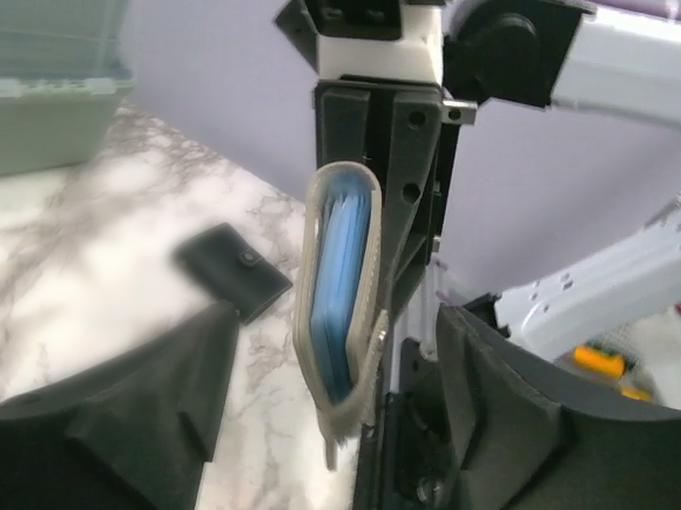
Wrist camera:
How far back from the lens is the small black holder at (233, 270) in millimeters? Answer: 471 millimetres
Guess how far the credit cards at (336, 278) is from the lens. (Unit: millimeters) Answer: 138 millimetres
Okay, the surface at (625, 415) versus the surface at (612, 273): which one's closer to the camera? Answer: the surface at (625, 415)
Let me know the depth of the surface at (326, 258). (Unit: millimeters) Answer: 143 millimetres
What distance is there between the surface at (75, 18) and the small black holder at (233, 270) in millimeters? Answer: 250 millimetres
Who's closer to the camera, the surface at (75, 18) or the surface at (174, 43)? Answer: the surface at (75, 18)
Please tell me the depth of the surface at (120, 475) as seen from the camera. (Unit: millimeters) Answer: 89 millimetres
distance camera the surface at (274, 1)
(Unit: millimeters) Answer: 563 millimetres
